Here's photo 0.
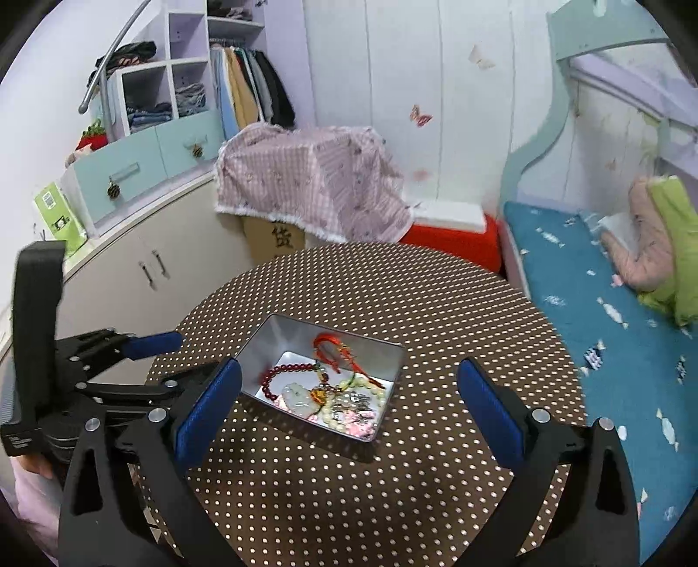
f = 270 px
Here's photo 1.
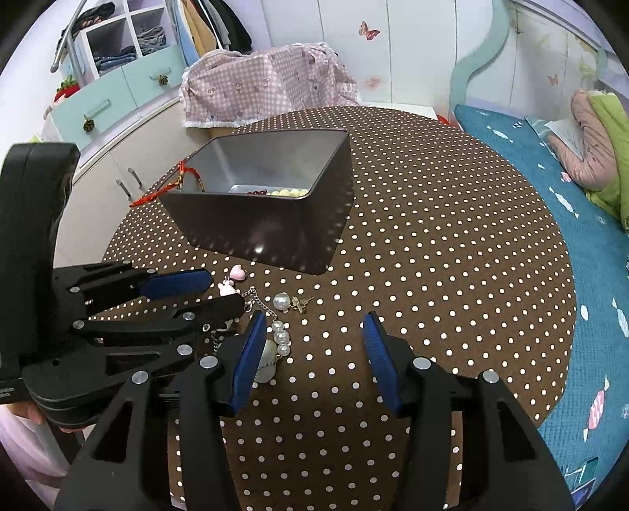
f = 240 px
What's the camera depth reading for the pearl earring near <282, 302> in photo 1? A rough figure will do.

About 16 cm.

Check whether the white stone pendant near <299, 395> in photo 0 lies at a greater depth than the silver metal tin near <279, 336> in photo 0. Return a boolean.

False

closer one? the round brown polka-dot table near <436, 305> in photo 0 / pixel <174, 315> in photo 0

The round brown polka-dot table near <436, 305> in photo 0.

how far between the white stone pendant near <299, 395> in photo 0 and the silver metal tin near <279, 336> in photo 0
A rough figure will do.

About 7 cm.

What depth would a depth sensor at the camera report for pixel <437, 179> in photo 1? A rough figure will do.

About 22 cm.

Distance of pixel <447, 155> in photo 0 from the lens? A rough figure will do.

About 132 cm.

